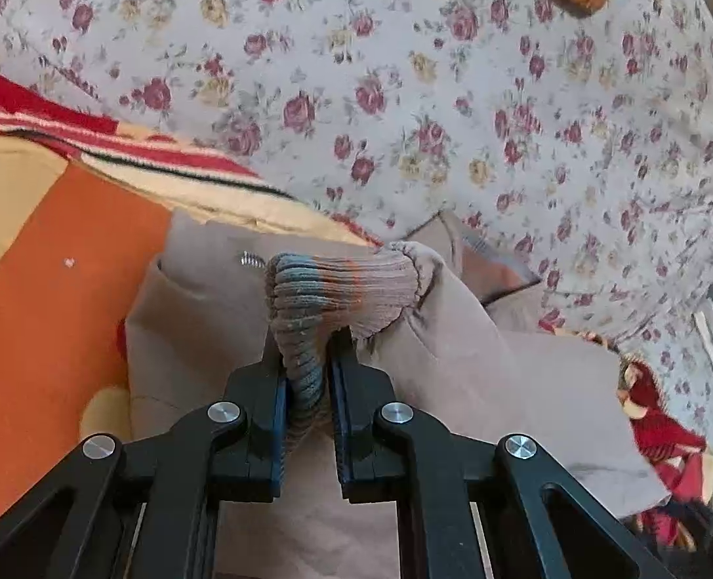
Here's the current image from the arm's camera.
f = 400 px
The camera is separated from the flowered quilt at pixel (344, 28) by 0.26 m.
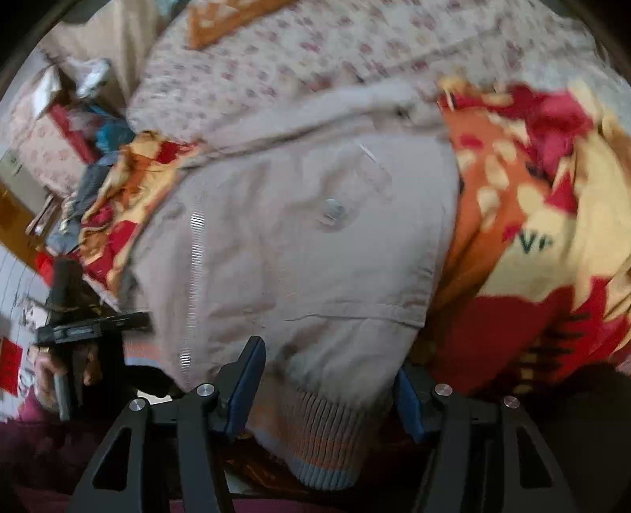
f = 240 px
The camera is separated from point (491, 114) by 0.23 m.
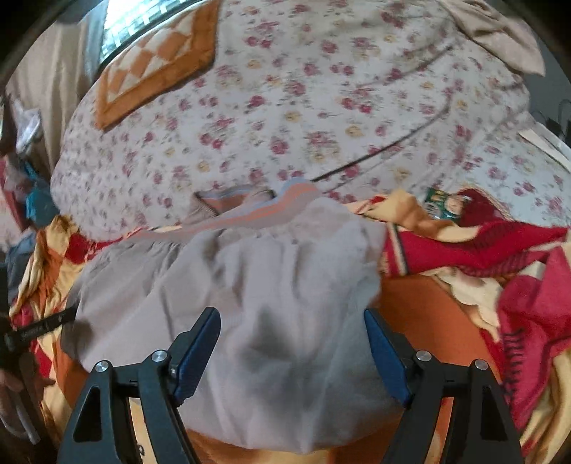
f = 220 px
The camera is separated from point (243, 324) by 0.16 m.
